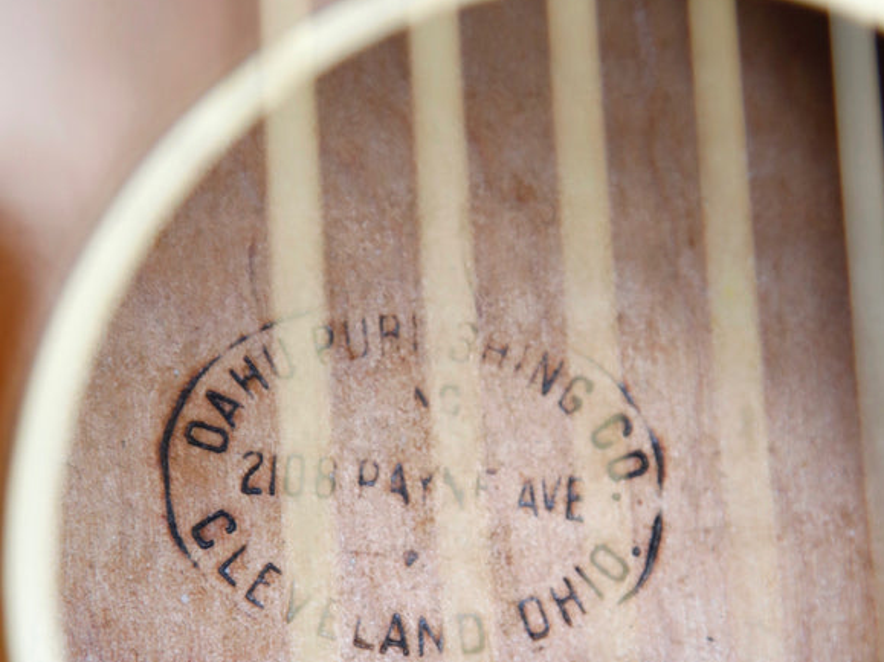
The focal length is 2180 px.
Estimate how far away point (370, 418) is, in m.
0.198
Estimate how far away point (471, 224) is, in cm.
20.2
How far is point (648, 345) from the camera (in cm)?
20.3
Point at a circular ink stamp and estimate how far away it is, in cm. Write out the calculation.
Pixel: (399, 479)
Edge pixels: (159, 456), (661, 513)
Span in the image = √((661 - 159)² + (513 - 456)²) = 505 px
True span ≈ 4.6 cm
Depth = focal length × true span / span in the image = 2180 × 4.6 / 505 = 19.9 cm
